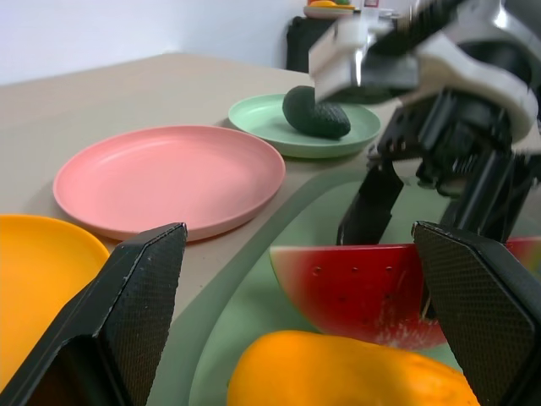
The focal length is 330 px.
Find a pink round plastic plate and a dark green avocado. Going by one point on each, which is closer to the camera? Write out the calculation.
Pink round plastic plate: pixel (207, 178), depth ~ 31.9 cm
Dark green avocado: pixel (322, 120), depth ~ 39.0 cm
Depths: 31.9 < 39.0
Closer to the camera: pink round plastic plate
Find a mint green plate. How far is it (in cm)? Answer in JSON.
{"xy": [258, 116], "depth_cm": 46.0}
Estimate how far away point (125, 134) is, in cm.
35.4
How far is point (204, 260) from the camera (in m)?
0.23
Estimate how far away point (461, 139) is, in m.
0.14
